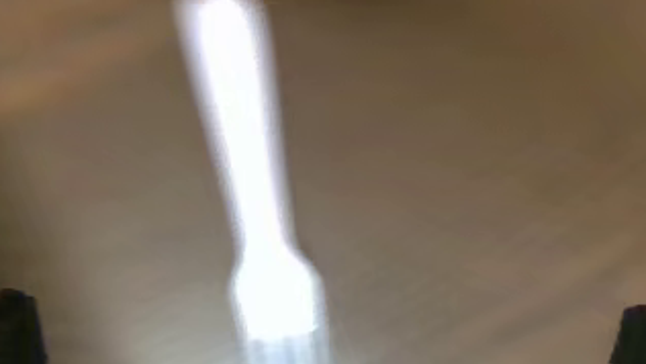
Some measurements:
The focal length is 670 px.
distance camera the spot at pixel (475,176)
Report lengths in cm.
26.5 cm

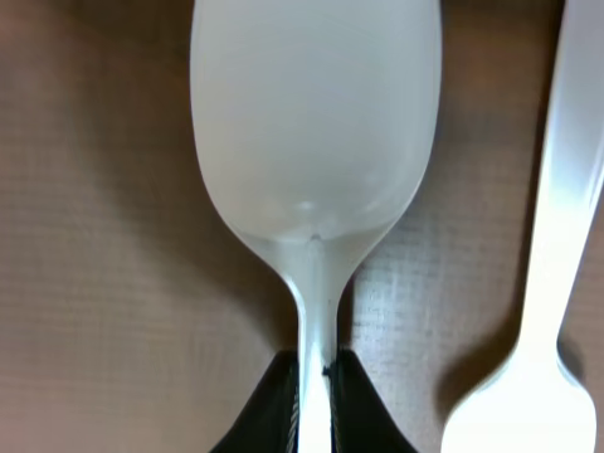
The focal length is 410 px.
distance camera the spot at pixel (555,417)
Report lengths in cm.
9.7 cm

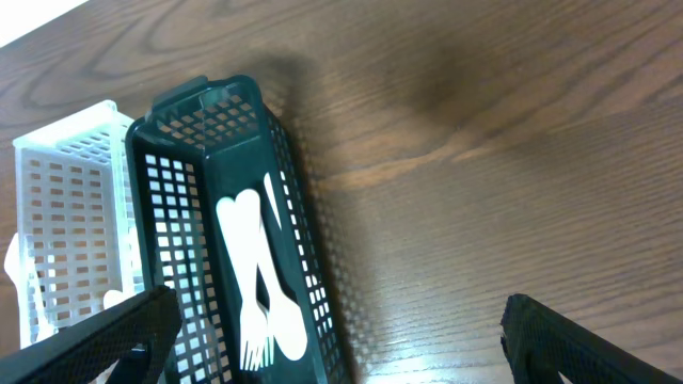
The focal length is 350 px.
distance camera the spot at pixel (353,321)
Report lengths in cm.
29.8 cm

